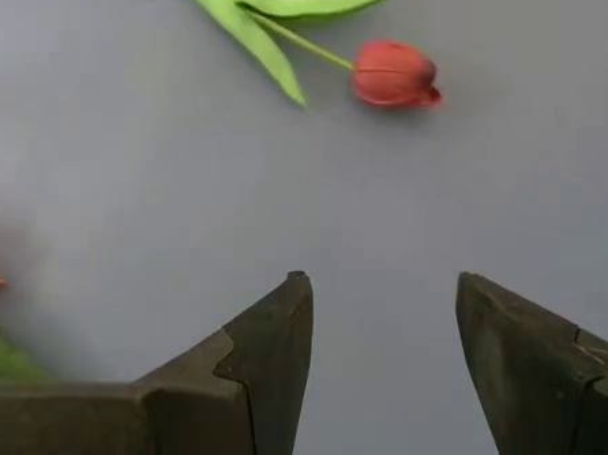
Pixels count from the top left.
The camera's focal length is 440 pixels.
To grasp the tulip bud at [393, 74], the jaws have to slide right.
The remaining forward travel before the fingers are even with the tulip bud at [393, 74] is 132 mm.
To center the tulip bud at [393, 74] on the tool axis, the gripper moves 13 mm right and 46 mm up.
